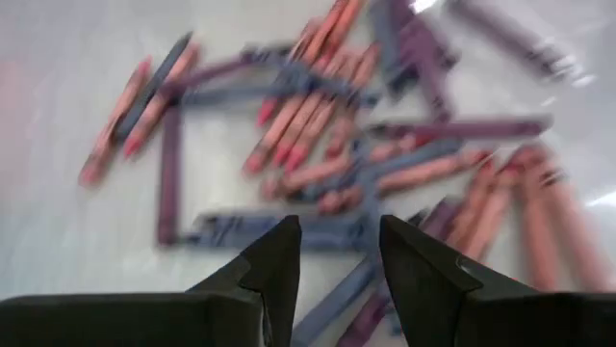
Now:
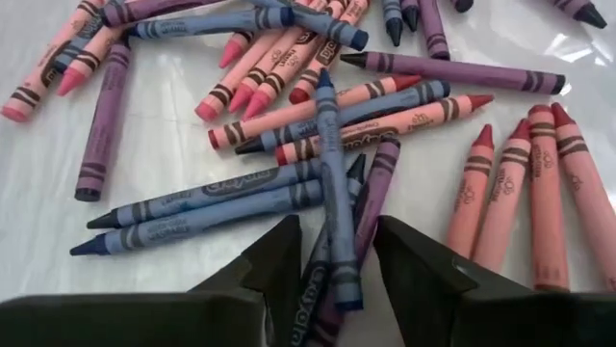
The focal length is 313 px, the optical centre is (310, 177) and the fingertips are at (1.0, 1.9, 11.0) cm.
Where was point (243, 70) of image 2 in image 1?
[278, 129]
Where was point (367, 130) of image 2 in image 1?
[393, 181]
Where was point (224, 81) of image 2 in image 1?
[265, 140]
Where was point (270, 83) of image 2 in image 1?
[304, 139]
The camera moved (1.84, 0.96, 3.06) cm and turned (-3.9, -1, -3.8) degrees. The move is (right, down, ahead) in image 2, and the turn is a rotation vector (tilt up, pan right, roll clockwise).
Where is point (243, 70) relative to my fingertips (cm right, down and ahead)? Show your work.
Same point in image 1: (278, 129)
Lens distortion: small
Corrected for the turn = (278, 129) rotated by (3.9, 1, 3.8) degrees = (287, 105)
Shift in x = 287 - 243 = 44 px
Pixels from centre = 287 - 310 = -23 px
Depth = (focal length · move right - pixels from centre · move ahead) / shift = (313 · 1.84 - (-23) · 3.06) / 44 = (575.92 - (-70.38)) / 44 = 646.3 / 44 = 14.7 cm
Right of the camera = (x - centre x) · depth / focal length = (243 - 310) · 14.7 / 313 = -3.1 cm
Down from the camera = (y - centre y) · depth / focal length = (70 - 177) · 14.7 / 313 = -5.0 cm
From the fingertips = (right, down, depth) - fingertips = (-3.1, -5.0, 14.7) - (1.0, 1.9, 11.0) = (-4.1, -6.9, 3.7) cm
Between the fingers? no
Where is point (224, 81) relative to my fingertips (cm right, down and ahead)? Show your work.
Same point in image 1: (265, 140)
Lens distortion: small
Corrected for the turn = (265, 140) rotated by (3.9, 1, 3.8) degrees = (273, 116)
Shift in x = 273 - 224 = 49 px
Pixels from centre = 273 - 310 = -37 px
Depth = (focal length · move right - pixels from centre · move ahead) / shift = (313 · 1.84 - (-37) · 3.06) / 49 = (575.92 - (-113.22)) / 49 = 689.14 / 49 = 14.1 cm
Right of the camera = (x - centre x) · depth / focal length = (224 - 310) · 14.1 / 313 = -3.9 cm
Down from the camera = (y - centre y) · depth / focal length = (81 - 177) · 14.1 / 313 = -4.3 cm
From the fingertips = (right, down, depth) - fingertips = (-3.9, -4.3, 14.1) - (1.0, 1.9, 11.0) = (-4.9, -6.2, 3.1) cm
Between the fingers? no
